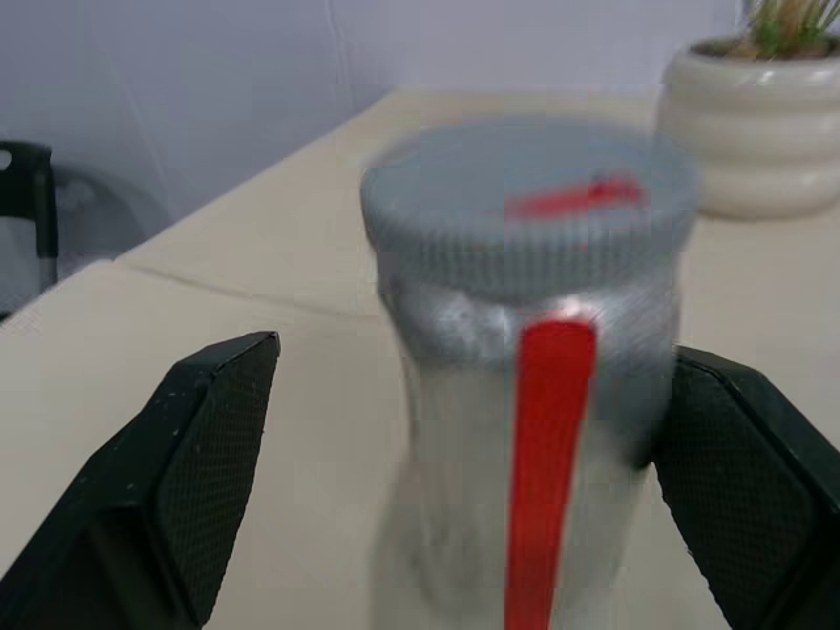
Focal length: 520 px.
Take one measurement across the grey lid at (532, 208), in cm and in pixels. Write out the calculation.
Real span ≈ 5.0 cm
Edge pixels: (362, 208), (694, 208)
Span in pixels = 694 − 362 = 332 px
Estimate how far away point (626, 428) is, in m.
0.076
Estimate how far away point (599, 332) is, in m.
0.064
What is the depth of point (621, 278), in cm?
6.0
